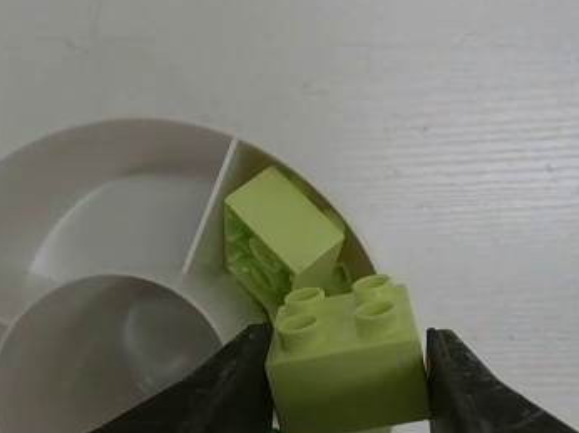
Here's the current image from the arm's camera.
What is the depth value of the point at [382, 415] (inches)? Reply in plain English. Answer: In this image, the depth of the point at [382, 415] is roughly 5.5 inches.
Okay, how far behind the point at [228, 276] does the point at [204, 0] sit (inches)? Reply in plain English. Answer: Taking the point at [228, 276] as the reference, the point at [204, 0] is farther away by 3.4 inches.
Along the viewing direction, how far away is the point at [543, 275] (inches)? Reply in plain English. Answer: In camera coordinates, the point at [543, 275] has a depth of 10.7 inches.
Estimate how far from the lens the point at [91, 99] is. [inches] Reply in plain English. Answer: The distance from the camera to the point at [91, 99] comes out to 11.6 inches.
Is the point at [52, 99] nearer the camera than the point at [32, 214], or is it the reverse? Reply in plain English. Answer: When the point at [52, 99] and the point at [32, 214] are compared by distance to the camera, the closer is the point at [32, 214].
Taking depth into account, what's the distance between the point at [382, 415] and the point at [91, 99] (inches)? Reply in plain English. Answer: Measured in 3D, the distance from the point at [382, 415] to the point at [91, 99] is 8.2 inches.
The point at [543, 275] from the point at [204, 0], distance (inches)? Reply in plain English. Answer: The vector from the point at [543, 275] to the point at [204, 0] has a length of 7.3 inches.
